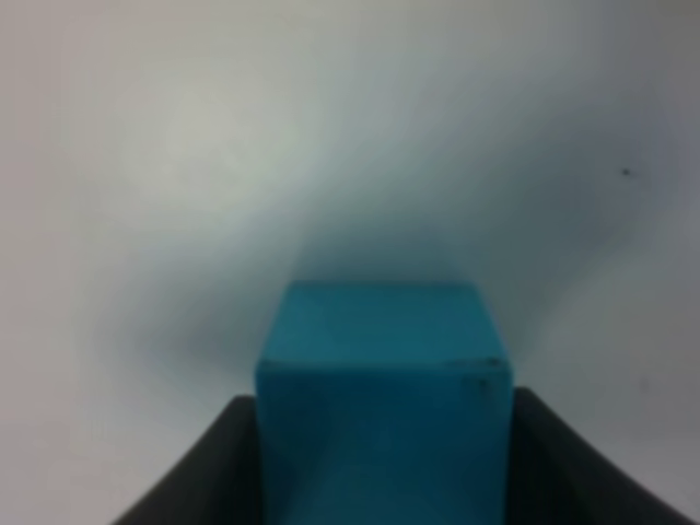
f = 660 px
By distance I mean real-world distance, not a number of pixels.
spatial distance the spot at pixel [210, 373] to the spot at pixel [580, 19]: 10.5 cm.
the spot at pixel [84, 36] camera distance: 12.5 cm.
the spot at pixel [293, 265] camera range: 14.1 cm.
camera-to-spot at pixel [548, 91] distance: 12.8 cm.
